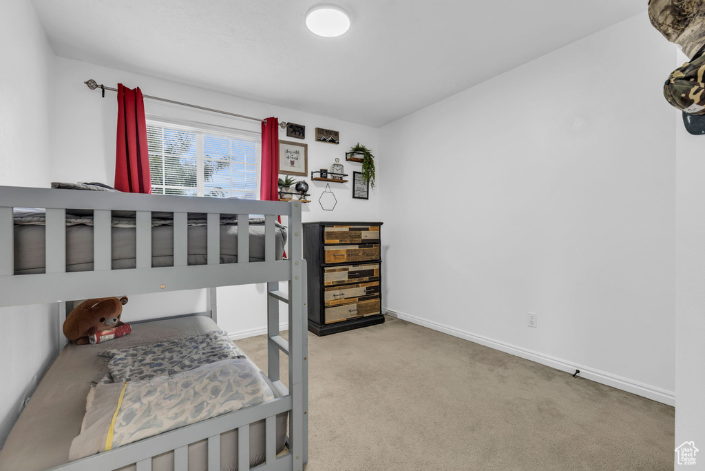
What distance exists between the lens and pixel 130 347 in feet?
6.29

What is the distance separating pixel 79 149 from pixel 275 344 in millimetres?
2354

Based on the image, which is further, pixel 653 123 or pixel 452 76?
pixel 452 76

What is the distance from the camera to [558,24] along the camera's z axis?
212 centimetres

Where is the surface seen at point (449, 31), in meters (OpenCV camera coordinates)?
(0.68, -1.43, 2.19)

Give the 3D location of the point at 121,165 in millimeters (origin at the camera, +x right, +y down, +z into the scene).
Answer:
(-1903, -573, 2572)

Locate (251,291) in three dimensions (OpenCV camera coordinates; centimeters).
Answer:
(-106, 58, 327)

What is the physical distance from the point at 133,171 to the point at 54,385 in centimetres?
176

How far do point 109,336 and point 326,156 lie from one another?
2729 mm

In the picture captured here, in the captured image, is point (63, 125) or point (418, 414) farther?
point (63, 125)

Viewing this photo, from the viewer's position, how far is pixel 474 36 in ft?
7.39

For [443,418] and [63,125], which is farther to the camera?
[63,125]

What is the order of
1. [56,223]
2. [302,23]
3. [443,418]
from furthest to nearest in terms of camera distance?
[302,23]
[443,418]
[56,223]

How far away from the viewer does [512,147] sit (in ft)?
8.94

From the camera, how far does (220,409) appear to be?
46.2 inches

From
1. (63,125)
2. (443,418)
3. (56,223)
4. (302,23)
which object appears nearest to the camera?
(56,223)

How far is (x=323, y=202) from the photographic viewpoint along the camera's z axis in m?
3.81

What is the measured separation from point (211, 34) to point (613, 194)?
3001mm

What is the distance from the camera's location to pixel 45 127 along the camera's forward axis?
221 cm

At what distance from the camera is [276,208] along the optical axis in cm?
129

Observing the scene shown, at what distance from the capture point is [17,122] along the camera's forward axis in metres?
1.63

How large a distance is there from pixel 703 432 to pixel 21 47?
330cm

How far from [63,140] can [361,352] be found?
2980mm
